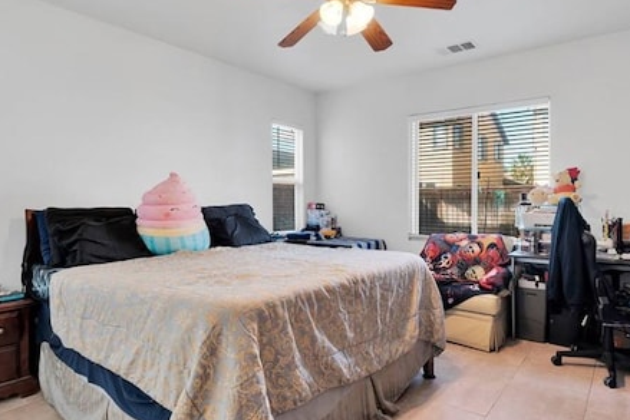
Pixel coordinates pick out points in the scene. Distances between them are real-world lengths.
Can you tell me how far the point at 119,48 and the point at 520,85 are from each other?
3.76 m

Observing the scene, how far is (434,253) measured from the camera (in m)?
4.20

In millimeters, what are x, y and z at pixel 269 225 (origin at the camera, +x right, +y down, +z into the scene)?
(-549, 184, 4913)

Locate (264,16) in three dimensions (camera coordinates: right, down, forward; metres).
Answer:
(-0.40, -1.54, 3.20)

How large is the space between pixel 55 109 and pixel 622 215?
15.7 feet

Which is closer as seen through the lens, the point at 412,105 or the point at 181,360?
the point at 181,360

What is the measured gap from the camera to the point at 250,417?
1.42m

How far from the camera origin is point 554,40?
371 cm

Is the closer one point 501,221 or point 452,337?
point 452,337

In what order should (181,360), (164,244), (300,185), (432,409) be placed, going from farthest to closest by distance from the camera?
1. (300,185)
2. (164,244)
3. (432,409)
4. (181,360)

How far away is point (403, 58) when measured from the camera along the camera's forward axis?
418 cm

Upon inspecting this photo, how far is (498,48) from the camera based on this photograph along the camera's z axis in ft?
12.7

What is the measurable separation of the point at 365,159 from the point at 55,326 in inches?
149

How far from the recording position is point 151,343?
1704 mm

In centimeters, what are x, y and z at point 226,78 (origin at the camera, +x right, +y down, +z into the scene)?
(-96, -143, 438)

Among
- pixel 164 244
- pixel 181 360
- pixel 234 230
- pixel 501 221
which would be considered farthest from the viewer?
pixel 501 221

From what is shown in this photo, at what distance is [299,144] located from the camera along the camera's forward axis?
548 centimetres

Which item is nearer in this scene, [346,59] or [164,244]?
[164,244]

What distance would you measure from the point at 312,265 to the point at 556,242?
6.37 feet

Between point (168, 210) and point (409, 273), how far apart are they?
71.6 inches

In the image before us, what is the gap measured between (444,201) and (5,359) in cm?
415

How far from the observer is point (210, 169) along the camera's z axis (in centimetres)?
426

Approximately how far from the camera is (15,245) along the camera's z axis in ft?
9.62
